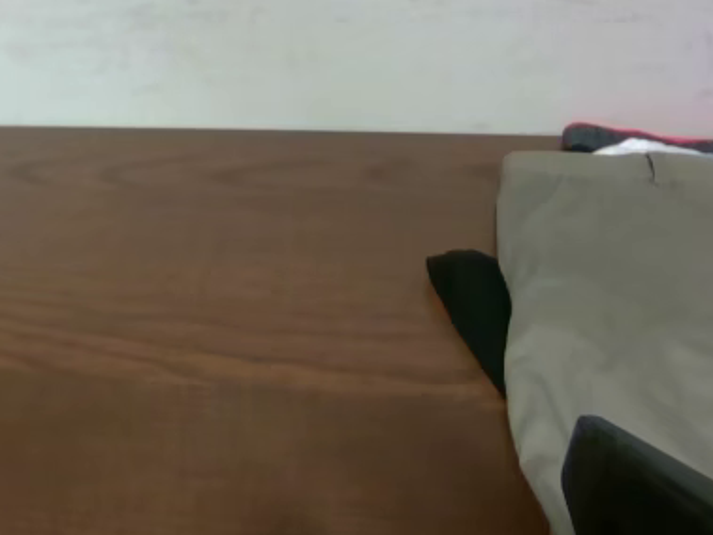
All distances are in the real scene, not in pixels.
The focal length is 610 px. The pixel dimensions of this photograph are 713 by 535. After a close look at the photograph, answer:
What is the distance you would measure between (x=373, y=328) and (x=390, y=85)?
296 mm

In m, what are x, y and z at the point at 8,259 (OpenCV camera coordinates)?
(-0.252, -0.005, 0.411)

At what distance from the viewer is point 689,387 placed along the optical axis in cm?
30.3

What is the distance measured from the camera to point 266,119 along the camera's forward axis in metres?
0.602

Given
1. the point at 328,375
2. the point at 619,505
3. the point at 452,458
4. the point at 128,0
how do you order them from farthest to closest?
the point at 128,0, the point at 328,375, the point at 452,458, the point at 619,505

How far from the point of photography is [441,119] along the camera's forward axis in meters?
0.599

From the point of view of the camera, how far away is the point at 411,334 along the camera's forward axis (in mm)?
370

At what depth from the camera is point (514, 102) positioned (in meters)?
0.588

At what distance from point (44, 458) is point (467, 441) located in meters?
0.205

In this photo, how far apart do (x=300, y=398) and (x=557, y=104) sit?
40.5 centimetres

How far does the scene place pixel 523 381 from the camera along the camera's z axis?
30.4 centimetres

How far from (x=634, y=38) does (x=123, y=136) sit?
0.479 m

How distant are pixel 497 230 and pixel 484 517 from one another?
0.212 metres

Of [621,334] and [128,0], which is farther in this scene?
[128,0]

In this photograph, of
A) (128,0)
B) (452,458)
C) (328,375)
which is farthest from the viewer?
(128,0)

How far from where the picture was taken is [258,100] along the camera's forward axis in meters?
0.591

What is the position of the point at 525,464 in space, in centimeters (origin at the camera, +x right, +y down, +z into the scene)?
(7.0, 8.3, 27.6)

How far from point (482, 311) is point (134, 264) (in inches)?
9.20

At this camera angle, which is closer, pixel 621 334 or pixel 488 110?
pixel 621 334

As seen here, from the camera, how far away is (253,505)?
0.891 feet

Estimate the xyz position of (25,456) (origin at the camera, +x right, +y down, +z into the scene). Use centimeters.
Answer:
(-16.1, 9.3, 28.1)

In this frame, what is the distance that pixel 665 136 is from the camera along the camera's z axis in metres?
0.603

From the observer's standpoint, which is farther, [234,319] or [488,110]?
[488,110]
